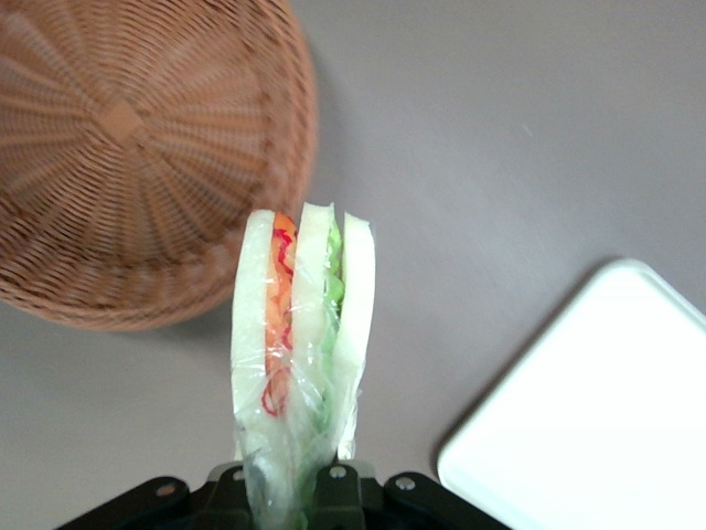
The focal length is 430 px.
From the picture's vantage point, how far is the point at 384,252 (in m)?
0.361

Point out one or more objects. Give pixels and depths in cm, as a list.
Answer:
- tray [597,409]: 39.0 cm
- sandwich [301,364]: 12.4 cm
- basket [132,156]: 32.2 cm

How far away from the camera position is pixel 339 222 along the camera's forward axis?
0.349 m

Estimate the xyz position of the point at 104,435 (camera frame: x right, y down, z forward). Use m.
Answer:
(-0.225, 0.147, 0.379)

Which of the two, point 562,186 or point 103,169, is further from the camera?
point 562,186

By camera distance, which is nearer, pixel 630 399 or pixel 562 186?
pixel 562 186

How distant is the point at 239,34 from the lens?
305 mm

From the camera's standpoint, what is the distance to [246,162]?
0.325 m

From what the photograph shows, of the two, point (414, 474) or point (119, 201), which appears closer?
point (414, 474)

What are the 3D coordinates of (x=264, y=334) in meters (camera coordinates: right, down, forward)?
(-0.027, 0.019, 0.127)

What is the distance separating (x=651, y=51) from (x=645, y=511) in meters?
0.416

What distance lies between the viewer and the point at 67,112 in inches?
12.38

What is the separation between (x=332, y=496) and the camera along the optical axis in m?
0.102

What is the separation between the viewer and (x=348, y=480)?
11.0cm

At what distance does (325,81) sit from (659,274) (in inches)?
12.95

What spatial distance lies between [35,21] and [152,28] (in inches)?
3.11

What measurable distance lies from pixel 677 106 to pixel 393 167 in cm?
23.8

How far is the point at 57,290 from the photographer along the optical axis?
0.311 meters
